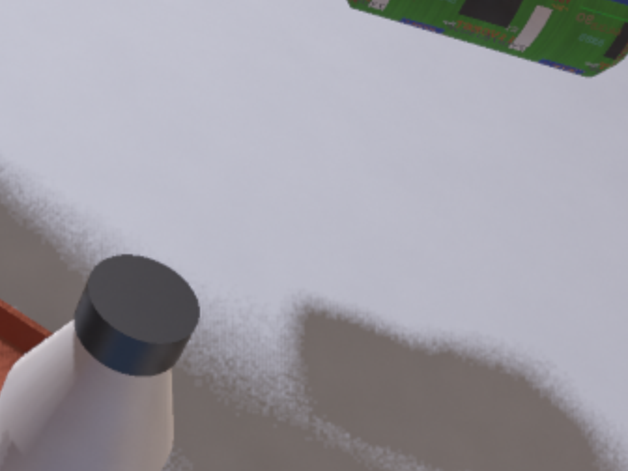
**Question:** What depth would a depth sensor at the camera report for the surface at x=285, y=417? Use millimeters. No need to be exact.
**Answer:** 462

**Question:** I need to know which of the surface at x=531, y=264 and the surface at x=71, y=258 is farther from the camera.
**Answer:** surface at x=531, y=264

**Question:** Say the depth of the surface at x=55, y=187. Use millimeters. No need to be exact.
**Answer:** 507

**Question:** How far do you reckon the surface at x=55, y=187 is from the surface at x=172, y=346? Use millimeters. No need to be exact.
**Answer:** 291

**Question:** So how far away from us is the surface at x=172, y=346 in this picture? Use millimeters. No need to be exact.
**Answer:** 240

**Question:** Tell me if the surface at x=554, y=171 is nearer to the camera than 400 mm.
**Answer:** no

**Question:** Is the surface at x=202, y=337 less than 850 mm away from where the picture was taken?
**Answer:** yes

